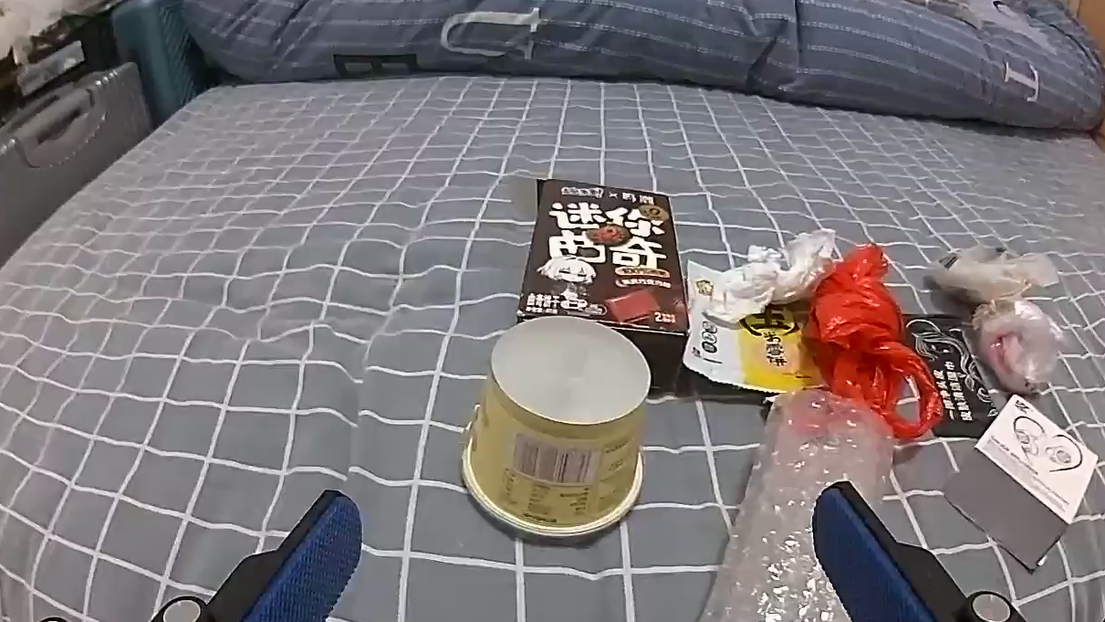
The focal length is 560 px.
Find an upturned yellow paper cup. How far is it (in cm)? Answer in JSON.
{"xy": [557, 430], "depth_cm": 20.6}
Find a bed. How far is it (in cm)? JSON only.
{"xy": [224, 311], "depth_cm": 34.7}
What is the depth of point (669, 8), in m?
0.70
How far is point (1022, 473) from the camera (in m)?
0.21
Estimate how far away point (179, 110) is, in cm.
75.6
